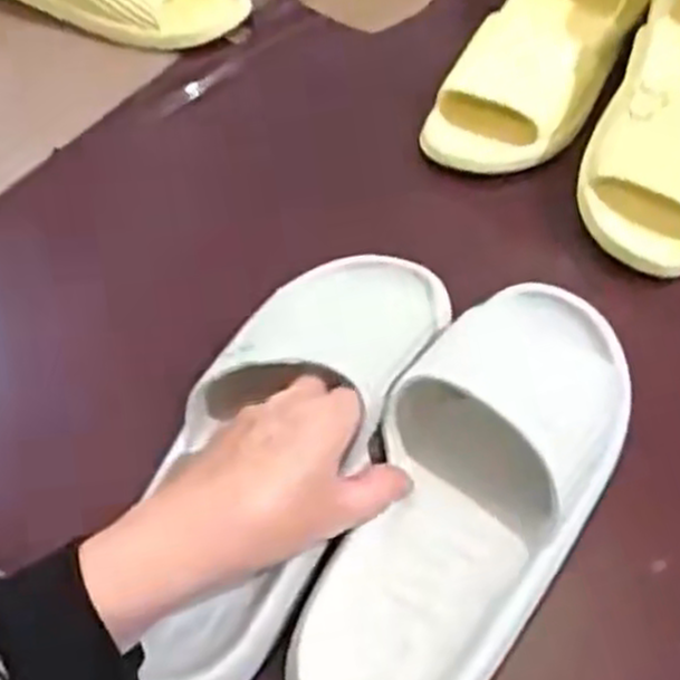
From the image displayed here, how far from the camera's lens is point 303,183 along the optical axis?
2.313 ft

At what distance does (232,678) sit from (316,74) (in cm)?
51.4

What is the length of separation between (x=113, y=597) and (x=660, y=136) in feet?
1.43

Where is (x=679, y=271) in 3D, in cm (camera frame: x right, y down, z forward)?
(23.1, -4.6, 56.5)

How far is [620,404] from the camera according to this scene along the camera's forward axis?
0.47 meters

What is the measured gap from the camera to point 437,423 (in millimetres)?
511

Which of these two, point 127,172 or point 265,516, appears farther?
point 127,172

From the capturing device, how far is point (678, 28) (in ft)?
1.92

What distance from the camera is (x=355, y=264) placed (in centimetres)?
55.8

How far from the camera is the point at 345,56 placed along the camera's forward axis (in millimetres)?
763

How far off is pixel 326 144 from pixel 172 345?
0.22 m

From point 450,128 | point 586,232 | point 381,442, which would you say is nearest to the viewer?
point 381,442

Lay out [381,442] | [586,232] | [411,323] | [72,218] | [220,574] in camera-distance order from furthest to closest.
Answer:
[72,218], [586,232], [411,323], [381,442], [220,574]

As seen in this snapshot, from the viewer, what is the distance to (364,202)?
671mm

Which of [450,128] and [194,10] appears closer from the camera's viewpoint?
[450,128]

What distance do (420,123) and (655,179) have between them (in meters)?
0.20

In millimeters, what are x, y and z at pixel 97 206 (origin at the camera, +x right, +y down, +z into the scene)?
(-196, -111, 740)

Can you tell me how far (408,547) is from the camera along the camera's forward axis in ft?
1.42

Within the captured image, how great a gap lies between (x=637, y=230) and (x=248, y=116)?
345 mm

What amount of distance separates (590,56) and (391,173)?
7.23 inches

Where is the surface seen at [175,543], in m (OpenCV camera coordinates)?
(-0.069, 0.087, 0.385)

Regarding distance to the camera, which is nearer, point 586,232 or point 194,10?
point 586,232

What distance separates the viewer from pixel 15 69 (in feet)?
2.69
